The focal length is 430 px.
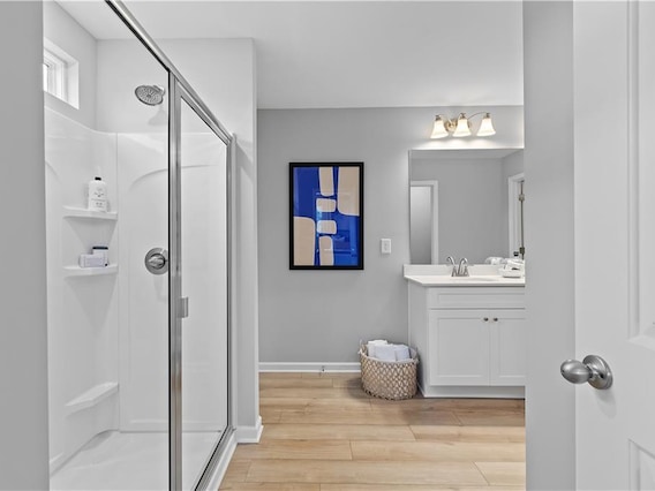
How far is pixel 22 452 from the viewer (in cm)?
44

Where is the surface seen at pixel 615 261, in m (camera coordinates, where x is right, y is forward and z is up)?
(0.46, 0.71, -0.03)

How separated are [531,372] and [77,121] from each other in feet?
5.08

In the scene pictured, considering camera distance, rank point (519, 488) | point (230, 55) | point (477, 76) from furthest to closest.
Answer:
point (477, 76), point (230, 55), point (519, 488)

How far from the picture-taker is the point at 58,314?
3.80 feet

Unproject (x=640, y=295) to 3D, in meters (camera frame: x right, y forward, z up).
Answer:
(0.47, 0.67, -0.08)

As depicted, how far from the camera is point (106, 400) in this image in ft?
4.39

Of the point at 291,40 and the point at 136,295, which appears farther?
the point at 291,40

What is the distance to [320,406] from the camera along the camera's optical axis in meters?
2.97

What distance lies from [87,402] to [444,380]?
8.14 feet

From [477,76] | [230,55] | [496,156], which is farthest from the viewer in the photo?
[496,156]

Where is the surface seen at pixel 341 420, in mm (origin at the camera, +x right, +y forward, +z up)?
(89, 2734, -1109)

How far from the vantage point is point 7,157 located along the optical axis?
1.38 feet

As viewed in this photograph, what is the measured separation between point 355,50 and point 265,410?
2417 millimetres

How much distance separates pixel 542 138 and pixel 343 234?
8.53 ft

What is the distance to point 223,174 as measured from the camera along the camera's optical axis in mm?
2298

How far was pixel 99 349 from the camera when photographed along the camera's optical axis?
1.32m

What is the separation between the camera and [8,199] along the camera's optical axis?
0.42 meters

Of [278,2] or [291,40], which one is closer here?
[278,2]

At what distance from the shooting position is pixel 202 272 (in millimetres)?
1936

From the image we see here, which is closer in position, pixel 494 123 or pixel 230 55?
pixel 230 55

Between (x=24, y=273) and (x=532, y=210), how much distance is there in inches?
49.4

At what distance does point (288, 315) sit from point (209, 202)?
1977mm
